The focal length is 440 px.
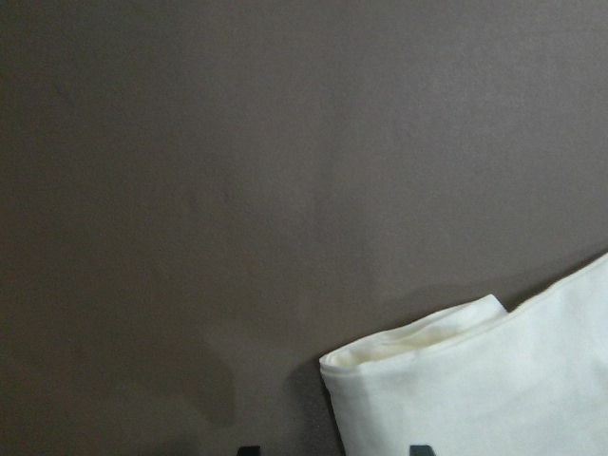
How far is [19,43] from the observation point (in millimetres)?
155

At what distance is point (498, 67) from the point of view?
0.19m

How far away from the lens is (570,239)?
0.20 meters

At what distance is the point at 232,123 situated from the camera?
0.559ft

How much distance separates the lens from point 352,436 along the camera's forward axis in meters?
0.18

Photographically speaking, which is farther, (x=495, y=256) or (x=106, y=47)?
(x=495, y=256)

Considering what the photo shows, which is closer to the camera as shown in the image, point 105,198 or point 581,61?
point 105,198

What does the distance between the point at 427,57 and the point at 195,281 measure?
0.433ft

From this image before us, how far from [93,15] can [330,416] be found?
178 millimetres

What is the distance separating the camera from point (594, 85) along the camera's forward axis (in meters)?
0.20

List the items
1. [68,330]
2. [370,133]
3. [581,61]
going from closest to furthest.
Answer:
[68,330]
[370,133]
[581,61]

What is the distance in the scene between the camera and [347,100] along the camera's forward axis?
0.590ft

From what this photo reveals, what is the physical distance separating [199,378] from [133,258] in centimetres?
5.2

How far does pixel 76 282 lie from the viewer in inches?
6.27

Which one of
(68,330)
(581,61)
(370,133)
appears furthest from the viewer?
(581,61)

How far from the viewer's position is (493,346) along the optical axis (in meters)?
0.19

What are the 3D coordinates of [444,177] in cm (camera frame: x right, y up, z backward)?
(6.0, 2.3, -18.9)

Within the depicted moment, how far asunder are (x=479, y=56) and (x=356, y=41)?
5.5 centimetres

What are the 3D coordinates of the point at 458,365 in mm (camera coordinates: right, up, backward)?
(63, -55, -181)

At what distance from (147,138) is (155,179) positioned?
15 millimetres

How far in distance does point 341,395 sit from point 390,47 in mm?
142

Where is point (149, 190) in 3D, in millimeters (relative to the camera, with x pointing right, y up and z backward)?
(-58, 15, -164)
